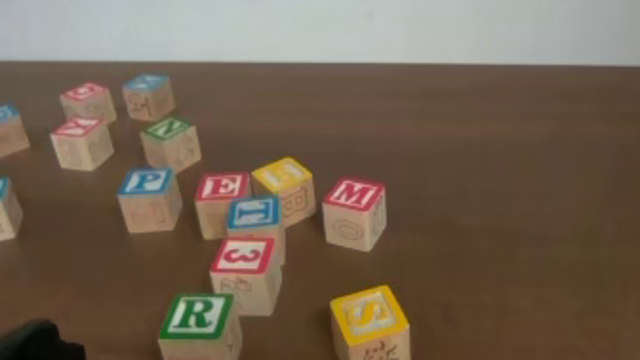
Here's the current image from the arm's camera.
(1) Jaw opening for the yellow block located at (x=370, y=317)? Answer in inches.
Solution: approx. 1.1 inches
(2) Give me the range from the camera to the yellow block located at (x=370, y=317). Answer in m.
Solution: approx. 0.292 meters
